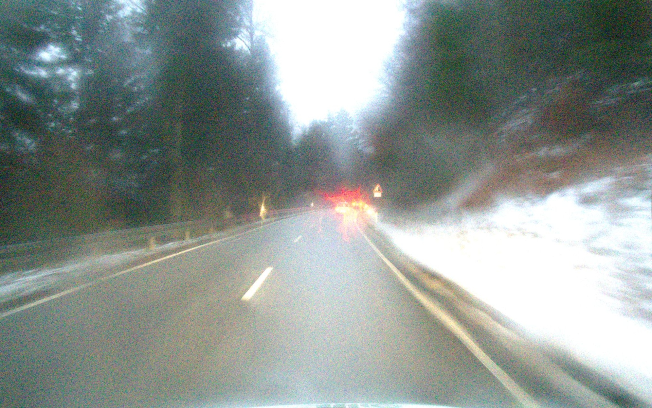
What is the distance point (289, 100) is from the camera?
48.7 meters

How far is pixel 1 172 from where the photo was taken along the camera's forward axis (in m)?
35.7

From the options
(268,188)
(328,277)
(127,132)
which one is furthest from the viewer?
(268,188)

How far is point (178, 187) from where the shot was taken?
2459 centimetres

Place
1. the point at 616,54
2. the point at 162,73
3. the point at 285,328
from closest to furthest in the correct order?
the point at 285,328 → the point at 616,54 → the point at 162,73

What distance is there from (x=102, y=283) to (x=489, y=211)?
418 inches

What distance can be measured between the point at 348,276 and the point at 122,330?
557 centimetres

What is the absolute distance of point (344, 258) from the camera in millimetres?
14969

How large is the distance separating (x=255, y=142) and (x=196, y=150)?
1329cm

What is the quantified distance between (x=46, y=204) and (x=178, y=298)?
17495 millimetres

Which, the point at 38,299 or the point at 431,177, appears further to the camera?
the point at 431,177

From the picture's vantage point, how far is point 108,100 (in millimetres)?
23245

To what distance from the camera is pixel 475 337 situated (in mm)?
6379

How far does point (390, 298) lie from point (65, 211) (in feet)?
51.0

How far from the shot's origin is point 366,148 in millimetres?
45412

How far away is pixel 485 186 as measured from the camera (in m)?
17.7

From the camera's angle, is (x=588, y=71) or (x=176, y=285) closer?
(x=176, y=285)

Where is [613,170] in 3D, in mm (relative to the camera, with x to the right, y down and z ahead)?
(5988, -606, 11619)

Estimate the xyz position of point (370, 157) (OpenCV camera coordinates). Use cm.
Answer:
(324, -338, 4543)

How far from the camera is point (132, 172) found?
76.7 feet

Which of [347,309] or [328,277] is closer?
[347,309]

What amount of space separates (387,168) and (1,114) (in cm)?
2767

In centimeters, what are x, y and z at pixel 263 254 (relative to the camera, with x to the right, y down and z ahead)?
(-191, 146, 1553)
